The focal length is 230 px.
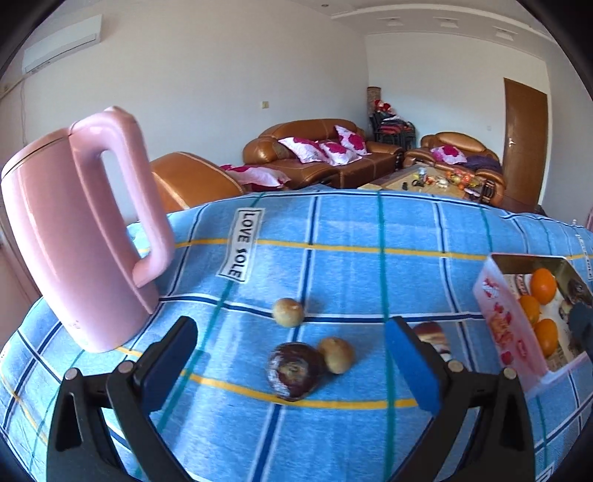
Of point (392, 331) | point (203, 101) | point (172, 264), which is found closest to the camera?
point (392, 331)

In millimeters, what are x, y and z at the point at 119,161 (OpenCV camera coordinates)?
(-132, -72, 128)

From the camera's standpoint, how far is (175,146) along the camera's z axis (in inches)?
68.10

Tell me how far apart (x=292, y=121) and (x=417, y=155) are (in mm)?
1802

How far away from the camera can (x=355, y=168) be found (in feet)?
6.891

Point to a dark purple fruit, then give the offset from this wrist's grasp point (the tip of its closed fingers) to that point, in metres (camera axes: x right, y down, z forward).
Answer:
[294,371], offset (0.003, 0.042, 0.003)

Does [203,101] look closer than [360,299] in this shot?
No

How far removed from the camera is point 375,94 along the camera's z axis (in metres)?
3.276

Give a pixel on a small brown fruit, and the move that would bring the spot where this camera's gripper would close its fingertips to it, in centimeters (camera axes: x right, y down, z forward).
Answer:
(336, 355), offset (3.2, 3.5, 1.2)

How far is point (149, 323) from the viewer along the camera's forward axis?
200 mm

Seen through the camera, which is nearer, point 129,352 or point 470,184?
point 129,352

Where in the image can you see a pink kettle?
(79, 226)

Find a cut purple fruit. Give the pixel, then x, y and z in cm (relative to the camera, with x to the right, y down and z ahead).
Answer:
(431, 336), at (10.1, 5.9, 13.1)

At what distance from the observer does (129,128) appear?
0.393 ft

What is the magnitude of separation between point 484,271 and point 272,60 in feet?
9.663

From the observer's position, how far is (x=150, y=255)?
0.597ft

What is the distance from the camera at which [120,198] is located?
154.0 cm

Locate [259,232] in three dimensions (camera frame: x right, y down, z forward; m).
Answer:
(-0.035, -0.024, 0.258)

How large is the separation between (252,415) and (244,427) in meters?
0.011

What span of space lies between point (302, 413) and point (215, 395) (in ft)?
0.209

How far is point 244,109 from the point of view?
204.3cm
